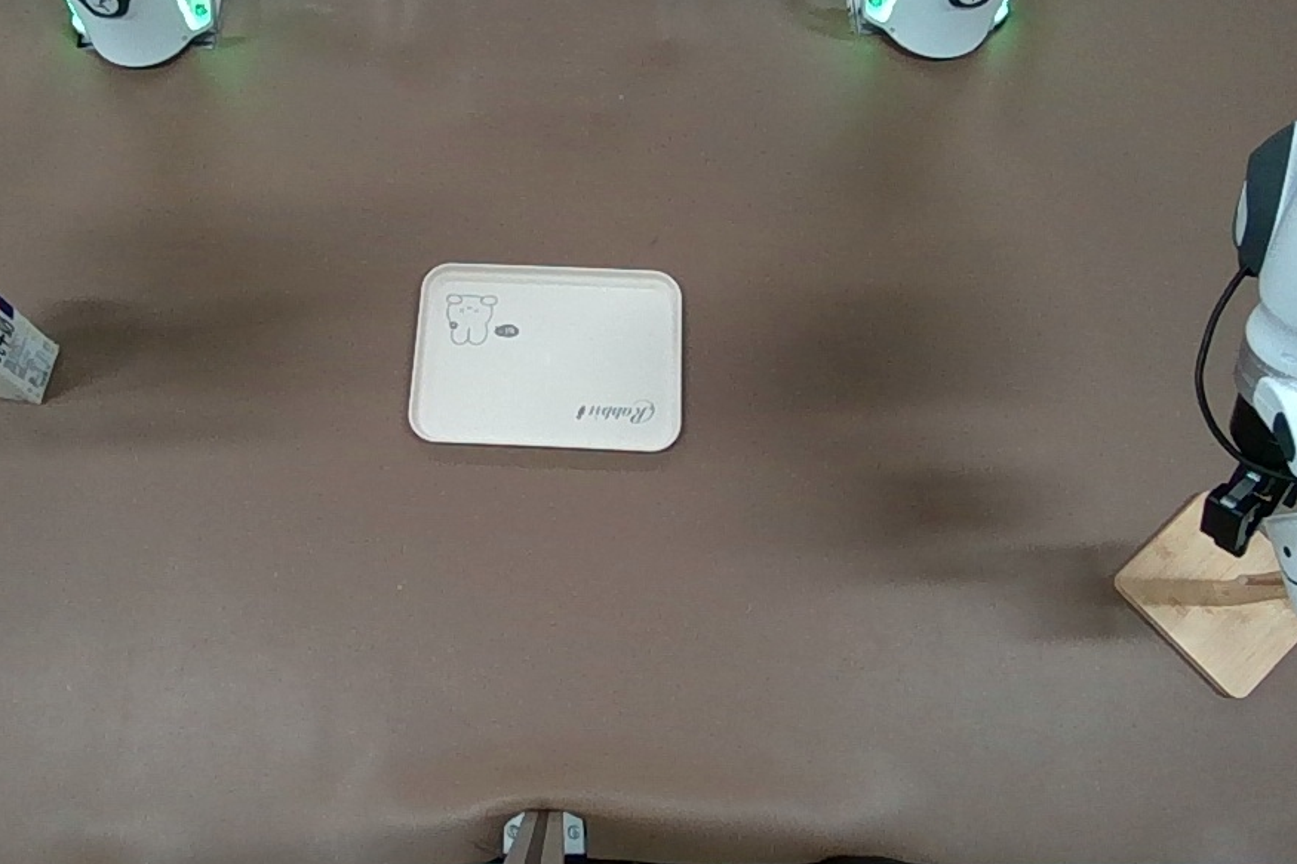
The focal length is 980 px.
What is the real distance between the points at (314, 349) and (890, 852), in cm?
79.8
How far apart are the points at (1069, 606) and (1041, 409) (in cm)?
21.6
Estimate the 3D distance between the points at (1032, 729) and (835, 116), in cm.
73.8
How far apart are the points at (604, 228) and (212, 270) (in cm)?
47.7
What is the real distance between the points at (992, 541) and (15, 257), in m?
1.178
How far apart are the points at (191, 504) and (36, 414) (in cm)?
22.0
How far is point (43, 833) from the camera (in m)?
0.966
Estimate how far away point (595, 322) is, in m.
1.143
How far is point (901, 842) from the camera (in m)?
0.946
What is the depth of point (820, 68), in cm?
126.6
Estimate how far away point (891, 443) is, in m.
1.093
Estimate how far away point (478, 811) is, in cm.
94.4
